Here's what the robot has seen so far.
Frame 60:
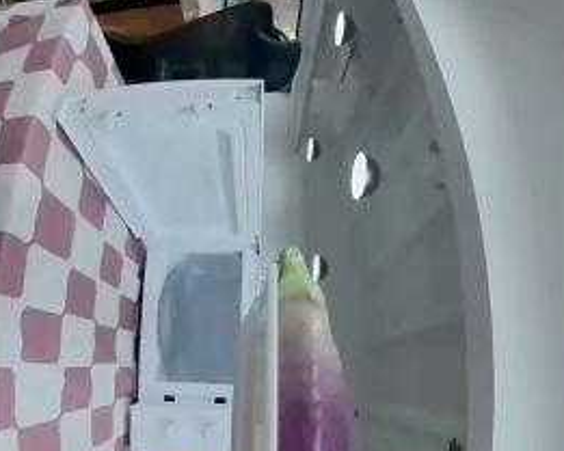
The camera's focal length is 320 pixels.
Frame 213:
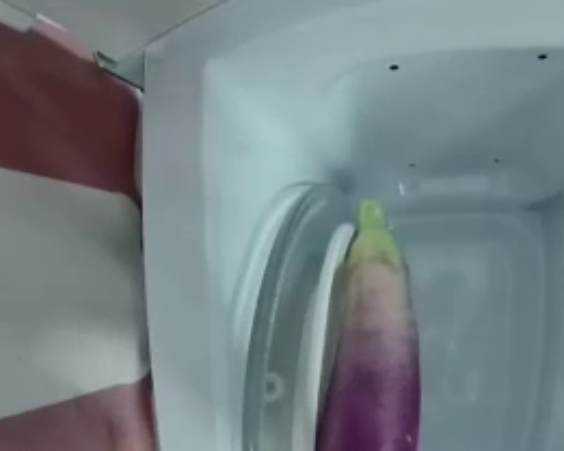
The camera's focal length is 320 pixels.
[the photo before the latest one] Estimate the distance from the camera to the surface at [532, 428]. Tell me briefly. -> The surface at [532, 428] sits 120.8 centimetres from the camera.
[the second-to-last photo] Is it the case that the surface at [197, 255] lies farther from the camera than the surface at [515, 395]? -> No
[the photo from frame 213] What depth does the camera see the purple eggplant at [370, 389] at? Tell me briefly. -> The depth of the purple eggplant at [370, 389] is 12.9 centimetres.
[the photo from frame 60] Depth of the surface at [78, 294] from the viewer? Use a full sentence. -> The distance from the camera to the surface at [78, 294] comes out to 40.9 centimetres.
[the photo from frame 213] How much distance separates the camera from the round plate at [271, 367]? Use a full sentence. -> Seen from the camera, the round plate at [271, 367] lies at a depth of 11.5 centimetres.
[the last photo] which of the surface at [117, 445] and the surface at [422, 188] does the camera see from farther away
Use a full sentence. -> Between the surface at [422, 188] and the surface at [117, 445], the one that lies farther from the camera is the surface at [422, 188].
